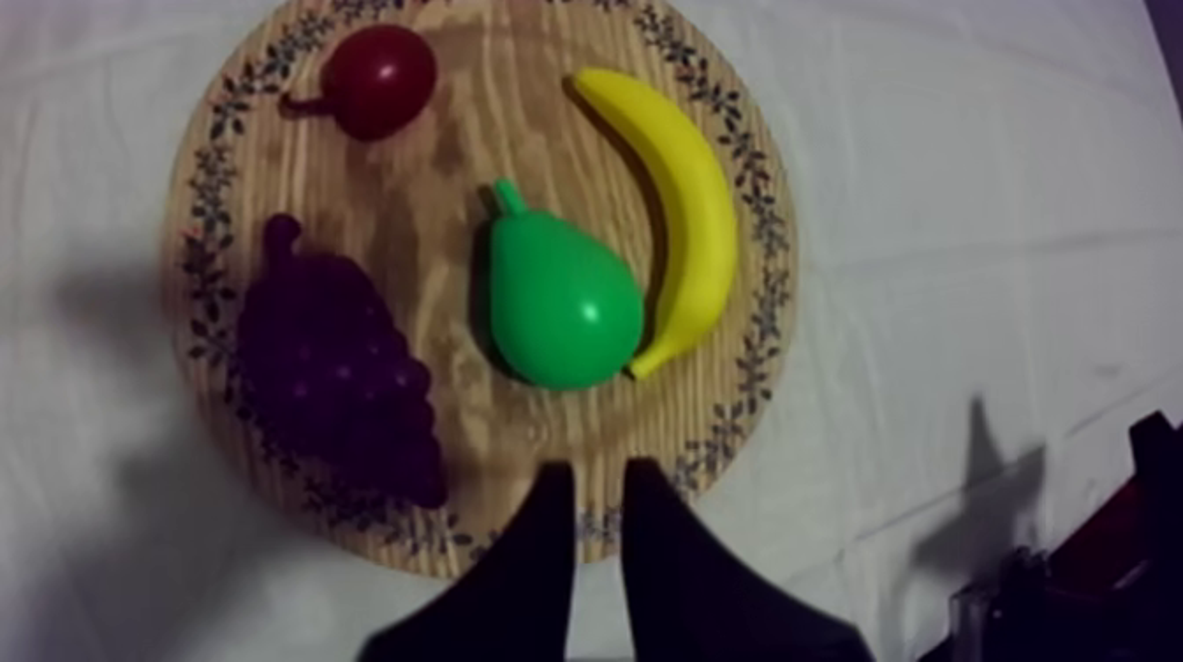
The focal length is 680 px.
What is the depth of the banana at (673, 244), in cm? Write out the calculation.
Real size ≈ 13.6 cm
Edge pixels: (642, 81), (693, 347)
Size in pixels = √((693 - 642)² + (347 - 81)²) = 271 px
Distance from the camera = focal length × real size / size in pixels = 680 × 13.6 / 271 = 34.1 cm
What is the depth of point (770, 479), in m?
0.38
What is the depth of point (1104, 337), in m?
0.52
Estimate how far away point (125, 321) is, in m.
0.27
